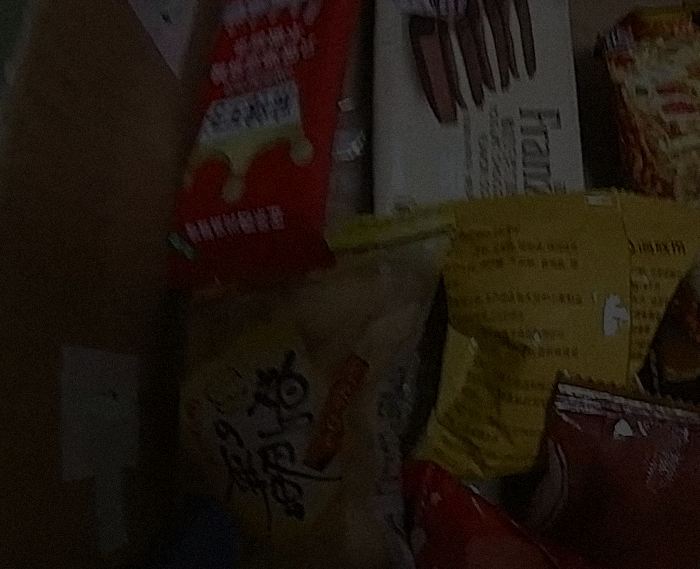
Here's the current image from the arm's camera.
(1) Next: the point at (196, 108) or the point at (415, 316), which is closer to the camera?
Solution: the point at (415, 316)
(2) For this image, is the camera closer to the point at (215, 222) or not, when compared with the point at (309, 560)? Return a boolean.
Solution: false
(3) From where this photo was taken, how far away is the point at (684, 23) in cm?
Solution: 17.8 cm
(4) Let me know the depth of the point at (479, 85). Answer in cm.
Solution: 17.6 cm
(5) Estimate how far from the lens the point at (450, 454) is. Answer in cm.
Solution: 16.5 cm
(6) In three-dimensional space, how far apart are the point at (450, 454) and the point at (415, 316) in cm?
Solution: 3.7 cm
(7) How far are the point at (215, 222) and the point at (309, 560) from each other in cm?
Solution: 8.7 cm
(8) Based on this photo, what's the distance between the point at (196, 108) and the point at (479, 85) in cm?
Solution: 8.2 cm
